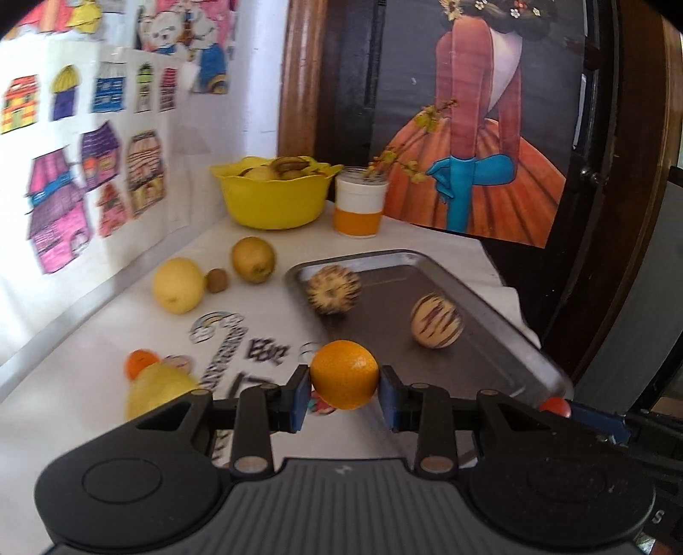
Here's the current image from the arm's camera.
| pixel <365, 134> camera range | 72.5 centimetres |
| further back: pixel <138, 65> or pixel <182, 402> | pixel <138, 65> |
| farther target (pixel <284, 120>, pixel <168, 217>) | pixel <284, 120> |
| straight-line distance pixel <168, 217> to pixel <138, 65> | 21.2 centimetres |
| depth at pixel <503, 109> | 64.1 centimetres |
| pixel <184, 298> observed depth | 27.6 centimetres |
